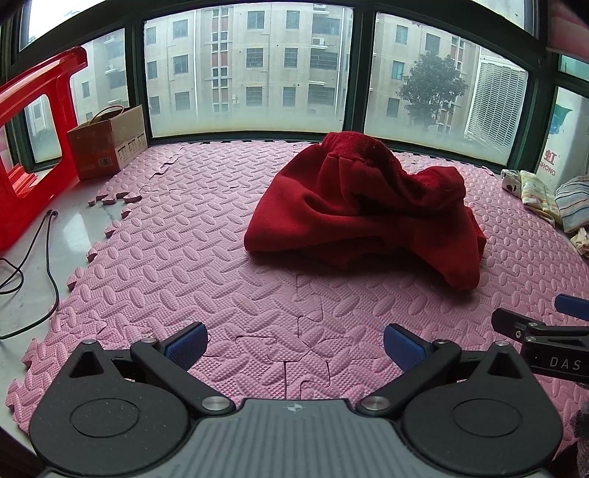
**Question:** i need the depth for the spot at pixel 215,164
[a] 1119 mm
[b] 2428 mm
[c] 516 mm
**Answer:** [c] 516 mm

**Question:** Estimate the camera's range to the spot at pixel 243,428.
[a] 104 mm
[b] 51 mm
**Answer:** [b] 51 mm

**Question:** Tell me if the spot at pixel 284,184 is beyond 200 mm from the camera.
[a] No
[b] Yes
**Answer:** [b] Yes

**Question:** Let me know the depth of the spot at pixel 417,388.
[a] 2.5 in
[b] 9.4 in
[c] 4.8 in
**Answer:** [a] 2.5 in

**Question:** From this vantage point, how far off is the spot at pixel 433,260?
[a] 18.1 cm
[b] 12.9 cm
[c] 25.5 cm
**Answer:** [c] 25.5 cm

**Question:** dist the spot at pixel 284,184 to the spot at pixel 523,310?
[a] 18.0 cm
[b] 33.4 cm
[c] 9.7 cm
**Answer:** [b] 33.4 cm

